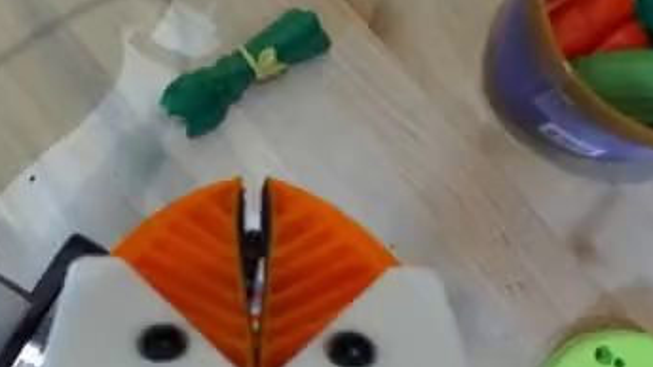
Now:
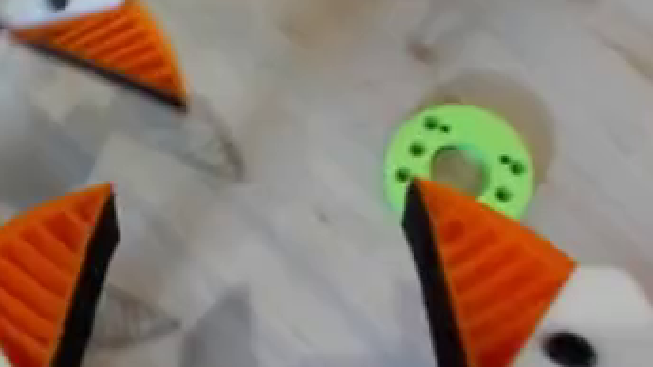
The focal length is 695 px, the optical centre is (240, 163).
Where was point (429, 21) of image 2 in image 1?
[597, 212]
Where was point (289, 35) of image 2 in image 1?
[432, 210]
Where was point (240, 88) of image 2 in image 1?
hidden
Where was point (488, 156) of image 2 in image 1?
out of view
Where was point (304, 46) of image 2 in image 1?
[449, 226]
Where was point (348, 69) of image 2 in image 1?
[499, 262]
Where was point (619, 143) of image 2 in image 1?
out of view
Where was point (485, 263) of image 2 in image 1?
on the gripper
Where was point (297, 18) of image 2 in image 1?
[442, 189]
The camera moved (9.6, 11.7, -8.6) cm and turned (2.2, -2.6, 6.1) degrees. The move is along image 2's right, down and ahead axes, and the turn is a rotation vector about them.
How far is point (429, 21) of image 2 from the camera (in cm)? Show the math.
Match in image 1: (597, 212)
Lens distortion: small
Corrected for the turn = (597, 212) rotated by (-2.2, 2.6, -6.1) degrees = (643, 199)
Shift in x = 643 - 429 = 214 px
Pixels from centre = 643 - 240 = 403 px
Depth = (focal length × move right - pixels from centre × move ahead) / shift = (695 × 9.6 - 403 × (-8.6)) / 214 = (6672 - (-3465.8)) / 214 = 10137.8 / 214 = 47.4 cm
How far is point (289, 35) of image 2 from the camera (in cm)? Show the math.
Match in image 1: (432, 210)
Lens distortion: small
Corrected for the turn = (432, 210) rotated by (-2.2, 2.6, -6.1) degrees = (472, 215)
Shift in x = 472 - 289 = 183 px
Pixels from centre = 472 - 240 = 232 px
Depth = (focal length × move right - pixels from centre × move ahead) / shift = (695 × 9.6 - 232 × (-8.6)) / 183 = (6672 - (-1995.2)) / 183 = 8667.2 / 183 = 47.4 cm
